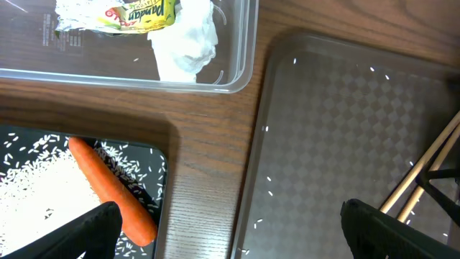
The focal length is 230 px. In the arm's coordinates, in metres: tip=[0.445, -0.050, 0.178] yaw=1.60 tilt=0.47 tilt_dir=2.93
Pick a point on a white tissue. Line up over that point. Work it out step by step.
White tissue: pixel (184, 42)
Going straight down, the gripper lands at: (212, 157)
Error right in the picture ≈ -0.032 m
Error up in the picture ≈ 0.125 m
Picture right, in the arm's axes = (cos(yaw), sin(yaw)) = (cos(1.60), sin(1.60)) = (-0.029, 1.000)
Picture up, in the arm's axes = (-sin(yaw), cos(yaw)) = (-1.000, -0.029)
Move = error right · picture right + error up · picture up = -0.032 · (-0.029, 1.000) + 0.125 · (-1.000, -0.029) = (-0.124, -0.036) m
New position = tip + move = (0.445, -0.050) + (-0.124, -0.036) = (0.321, -0.086) m
Length of the move = √((-0.124)² + (-0.036)²) = 0.129 m
Already lined up (within 0.02 m)? 0.129 ≥ 0.02, so no
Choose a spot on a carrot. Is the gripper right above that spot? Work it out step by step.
Carrot: pixel (139, 227)
Going straight down, the gripper lands at: (212, 157)
Error right in the picture ≈ -0.077 m
Error up in the picture ≈ -0.071 m
Picture right, in the arm's axes = (cos(yaw), sin(yaw)) = (cos(1.60), sin(1.60)) = (-0.029, 1.000)
Picture up, in the arm's axes = (-sin(yaw), cos(yaw)) = (-1.000, -0.029)
Move = error right · picture right + error up · picture up = -0.077 · (-0.029, 1.000) + (-0.071) · (-1.000, -0.029) = (0.073, -0.075) m
New position = tip + move = (0.445, -0.050) + (0.073, -0.075) = (0.518, -0.125) m
Length of the move = √(0.073² + (-0.075)²) = 0.105 m
Lined up (within 0.02 m)? 0.105 ≥ 0.02, so no
